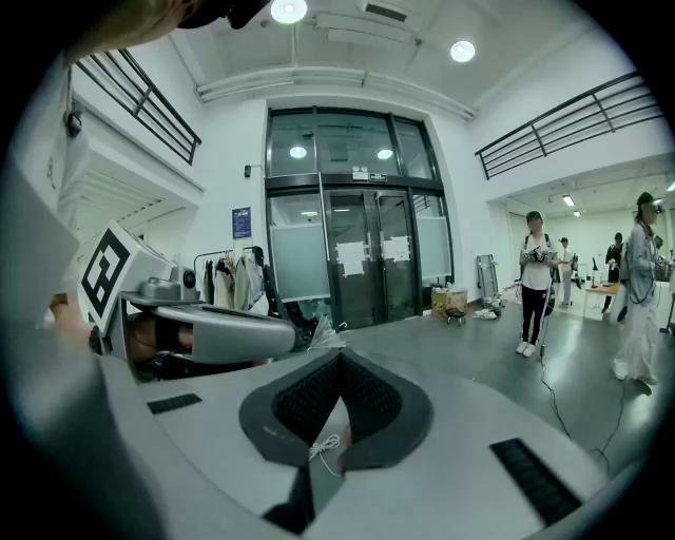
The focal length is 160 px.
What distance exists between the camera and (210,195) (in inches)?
78.36

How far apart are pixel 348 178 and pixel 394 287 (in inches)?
84.33

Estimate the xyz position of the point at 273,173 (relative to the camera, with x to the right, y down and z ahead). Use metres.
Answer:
(-1.183, -1.760, 2.532)

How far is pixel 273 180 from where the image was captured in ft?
7.945

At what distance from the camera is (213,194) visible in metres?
2.000

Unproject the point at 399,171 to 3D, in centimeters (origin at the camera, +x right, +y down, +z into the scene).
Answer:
(126.3, -206.7, 291.6)

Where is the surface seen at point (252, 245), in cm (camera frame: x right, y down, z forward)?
(-123.8, -35.8, 212.2)

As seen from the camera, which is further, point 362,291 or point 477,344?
point 362,291

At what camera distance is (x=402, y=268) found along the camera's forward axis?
2862mm

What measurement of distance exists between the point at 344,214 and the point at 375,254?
89.4cm

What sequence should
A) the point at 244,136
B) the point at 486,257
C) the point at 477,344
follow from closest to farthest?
the point at 477,344 → the point at 244,136 → the point at 486,257

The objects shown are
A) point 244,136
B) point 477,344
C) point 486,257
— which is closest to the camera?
point 477,344

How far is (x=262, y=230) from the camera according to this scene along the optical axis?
7.222 feet

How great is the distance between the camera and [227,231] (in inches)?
80.81

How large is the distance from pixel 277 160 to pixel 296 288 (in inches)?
94.20

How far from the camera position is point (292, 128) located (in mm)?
2570

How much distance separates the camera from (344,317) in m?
2.755

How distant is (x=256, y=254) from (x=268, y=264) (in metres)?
0.369

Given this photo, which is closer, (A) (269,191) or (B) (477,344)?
(B) (477,344)

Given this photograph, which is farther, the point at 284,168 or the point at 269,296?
the point at 284,168

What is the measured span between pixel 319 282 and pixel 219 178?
239.2cm

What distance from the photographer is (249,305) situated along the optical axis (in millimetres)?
1793

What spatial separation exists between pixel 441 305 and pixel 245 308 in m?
3.155
